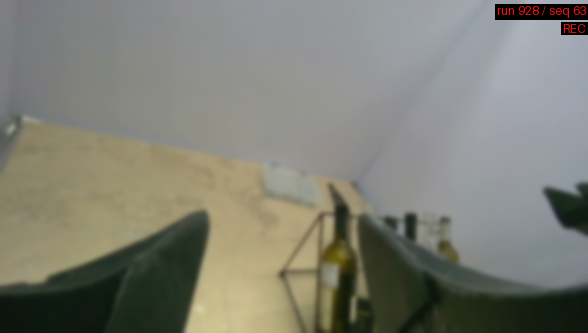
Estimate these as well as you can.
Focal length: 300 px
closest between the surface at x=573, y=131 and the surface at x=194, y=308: the surface at x=194, y=308
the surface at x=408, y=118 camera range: 1.229 m
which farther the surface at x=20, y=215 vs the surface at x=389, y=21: the surface at x=389, y=21
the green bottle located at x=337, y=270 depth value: 0.575 m
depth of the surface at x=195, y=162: 0.904 m
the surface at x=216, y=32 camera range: 0.777 m
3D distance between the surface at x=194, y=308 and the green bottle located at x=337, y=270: 0.273 m
